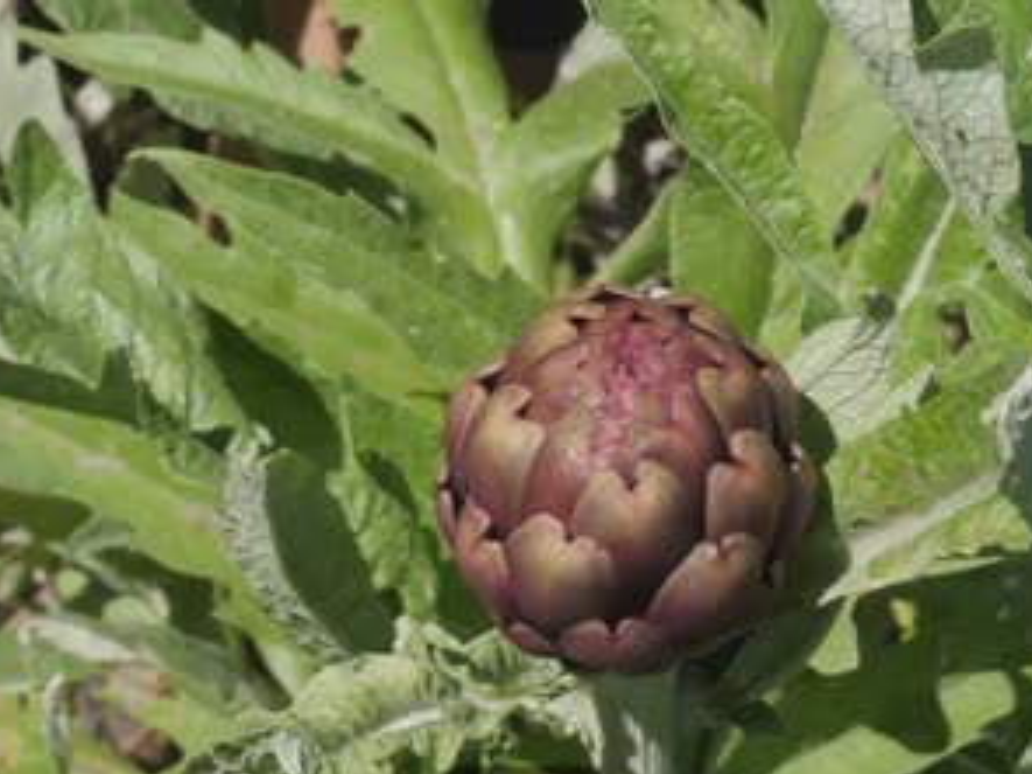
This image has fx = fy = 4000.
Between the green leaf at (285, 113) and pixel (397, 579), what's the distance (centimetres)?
19.5
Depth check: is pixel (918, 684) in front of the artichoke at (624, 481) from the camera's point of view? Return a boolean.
False
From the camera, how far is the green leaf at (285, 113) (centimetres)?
117.2
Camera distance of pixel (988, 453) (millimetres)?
888
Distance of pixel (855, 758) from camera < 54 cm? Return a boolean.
False
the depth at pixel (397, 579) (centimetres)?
103.3
